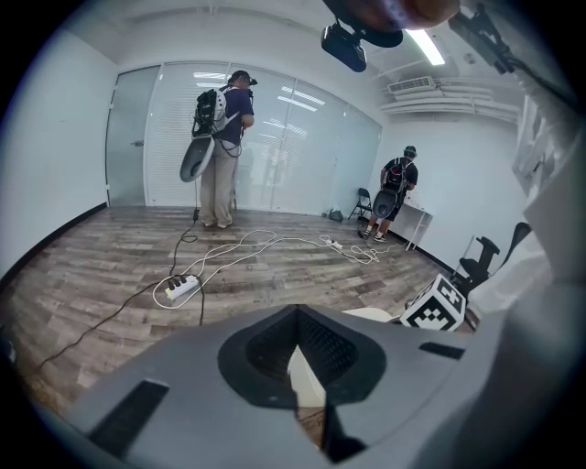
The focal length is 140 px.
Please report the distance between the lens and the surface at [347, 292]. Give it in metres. 0.96 m
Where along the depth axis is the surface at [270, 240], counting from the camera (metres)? 1.48 m
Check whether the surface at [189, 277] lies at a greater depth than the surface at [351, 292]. No
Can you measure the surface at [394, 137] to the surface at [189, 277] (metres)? 4.13 m
